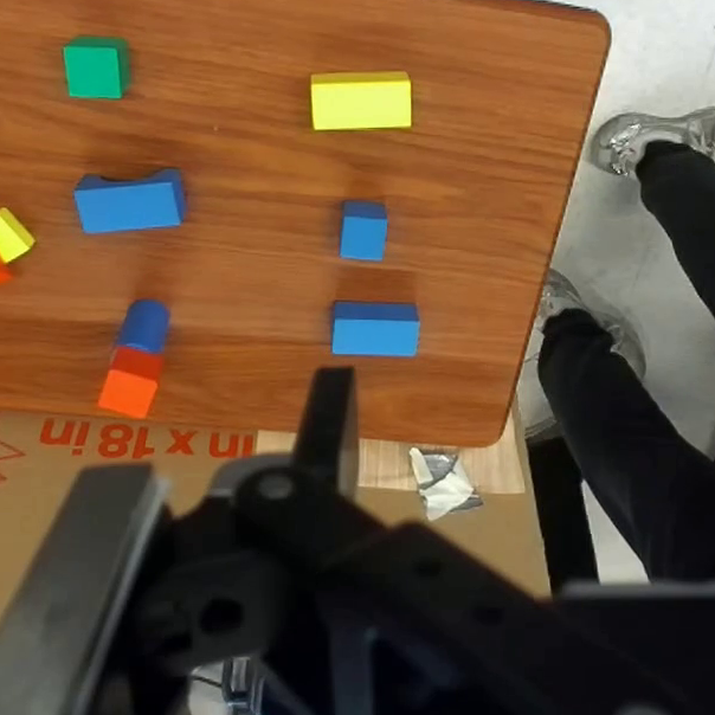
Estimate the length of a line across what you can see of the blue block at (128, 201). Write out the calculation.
Real size ≈ 6.6 cm
Opposite edges: (76, 206), (184, 196)
Size in the image = √((184 - 76)² + (206 - 196)²) = 108 px
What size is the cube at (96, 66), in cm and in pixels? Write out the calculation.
Real size ≈ 3.3 cm
Opposite edges: (96, 37), (96, 97)
Size in the image = 97 - 37 = 60 px
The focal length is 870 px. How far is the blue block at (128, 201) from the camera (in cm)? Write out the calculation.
Distance = focal length · real size / size in the image = 870 · 6.6 / 108 = 53.2 cm
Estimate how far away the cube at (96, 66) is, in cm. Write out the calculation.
Distance = focal length · real size / size in the image = 870 · 3.3 / 60 = 47.9 cm
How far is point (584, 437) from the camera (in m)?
0.98
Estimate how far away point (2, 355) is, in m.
0.60
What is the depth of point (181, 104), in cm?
53.7
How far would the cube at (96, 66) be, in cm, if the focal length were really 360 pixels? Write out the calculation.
Distance = focal length · real size / size in the image = 360 · 3.3 / 60 = 19.8 cm
